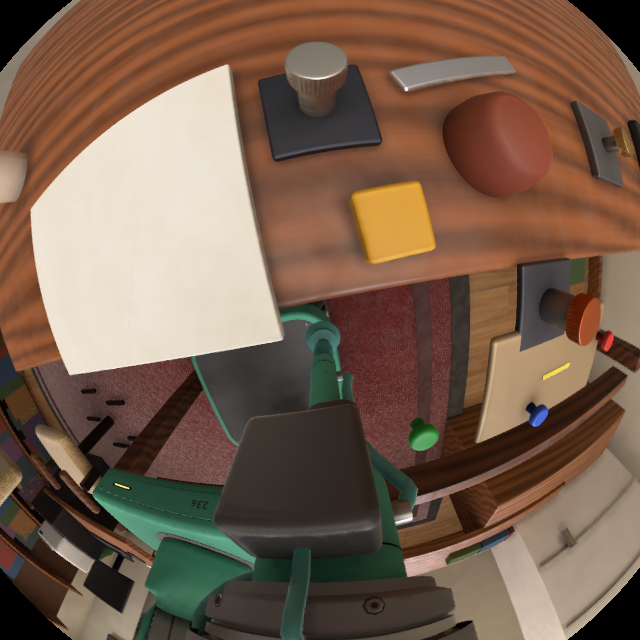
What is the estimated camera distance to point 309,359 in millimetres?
737

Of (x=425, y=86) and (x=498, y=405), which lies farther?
(x=498, y=405)

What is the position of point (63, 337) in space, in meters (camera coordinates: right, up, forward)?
(-0.319, -0.022, 0.182)

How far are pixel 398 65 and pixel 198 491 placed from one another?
20.44 inches

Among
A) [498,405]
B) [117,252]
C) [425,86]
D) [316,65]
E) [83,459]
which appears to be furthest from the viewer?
[83,459]

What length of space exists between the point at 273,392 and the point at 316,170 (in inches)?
28.73

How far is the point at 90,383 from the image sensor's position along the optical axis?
108.6 centimetres

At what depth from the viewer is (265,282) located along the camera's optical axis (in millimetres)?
165

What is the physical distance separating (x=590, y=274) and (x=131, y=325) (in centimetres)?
206.1

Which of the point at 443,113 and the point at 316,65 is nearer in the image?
the point at 316,65

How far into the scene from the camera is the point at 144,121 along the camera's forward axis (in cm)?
12.0

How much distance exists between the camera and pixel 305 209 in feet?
0.529

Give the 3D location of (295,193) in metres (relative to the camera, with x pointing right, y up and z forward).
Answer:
(-0.017, 0.090, 0.157)

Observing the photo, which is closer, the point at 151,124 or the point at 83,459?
the point at 151,124

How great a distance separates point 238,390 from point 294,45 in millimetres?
856

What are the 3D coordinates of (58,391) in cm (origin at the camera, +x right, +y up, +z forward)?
(-223.8, -61.2, 114.7)

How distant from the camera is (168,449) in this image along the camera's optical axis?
121.4 cm

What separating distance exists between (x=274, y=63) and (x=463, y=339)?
1.125 metres

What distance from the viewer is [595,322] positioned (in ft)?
0.375

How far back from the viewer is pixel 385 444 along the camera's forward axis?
3.779 ft

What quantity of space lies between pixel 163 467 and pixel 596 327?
2.105 meters

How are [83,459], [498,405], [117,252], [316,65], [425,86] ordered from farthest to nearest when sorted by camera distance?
[83,459] → [498,405] → [117,252] → [425,86] → [316,65]

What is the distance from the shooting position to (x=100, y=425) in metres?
1.018
